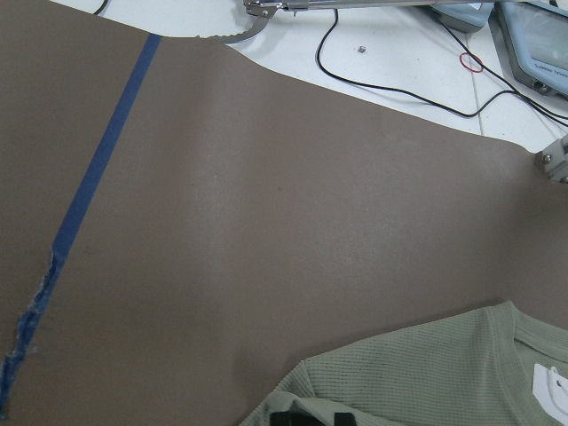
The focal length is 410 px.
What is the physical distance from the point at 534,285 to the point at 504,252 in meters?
0.033

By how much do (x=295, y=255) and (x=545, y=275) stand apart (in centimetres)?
21.1

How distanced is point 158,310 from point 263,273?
0.067m

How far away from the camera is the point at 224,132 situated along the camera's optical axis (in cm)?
30.9

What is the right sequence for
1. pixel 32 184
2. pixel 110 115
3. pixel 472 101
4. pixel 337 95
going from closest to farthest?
pixel 32 184, pixel 110 115, pixel 337 95, pixel 472 101

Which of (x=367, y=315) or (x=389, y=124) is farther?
(x=389, y=124)

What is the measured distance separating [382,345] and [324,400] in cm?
5.9

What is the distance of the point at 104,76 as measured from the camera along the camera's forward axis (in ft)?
0.992

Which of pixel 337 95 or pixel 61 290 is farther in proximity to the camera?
pixel 337 95

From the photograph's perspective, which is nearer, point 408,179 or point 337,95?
point 408,179

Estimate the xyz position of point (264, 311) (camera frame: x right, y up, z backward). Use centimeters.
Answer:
(-1.2, -5.9, -25.2)

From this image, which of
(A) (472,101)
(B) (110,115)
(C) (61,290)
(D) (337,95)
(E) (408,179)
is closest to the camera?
(C) (61,290)

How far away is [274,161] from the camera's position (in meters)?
0.310

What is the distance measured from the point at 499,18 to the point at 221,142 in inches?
26.22

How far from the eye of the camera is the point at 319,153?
1.067ft

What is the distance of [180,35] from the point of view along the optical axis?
0.491 metres

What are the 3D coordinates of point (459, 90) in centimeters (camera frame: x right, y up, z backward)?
(25.4, 18.1, -60.0)

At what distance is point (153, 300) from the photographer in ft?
0.779

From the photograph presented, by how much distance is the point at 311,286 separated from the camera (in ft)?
0.883

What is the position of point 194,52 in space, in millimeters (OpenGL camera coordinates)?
(-73, 133, -337)

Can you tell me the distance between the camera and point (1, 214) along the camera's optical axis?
0.236 metres

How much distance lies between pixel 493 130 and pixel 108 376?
567 mm

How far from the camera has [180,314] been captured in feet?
0.779
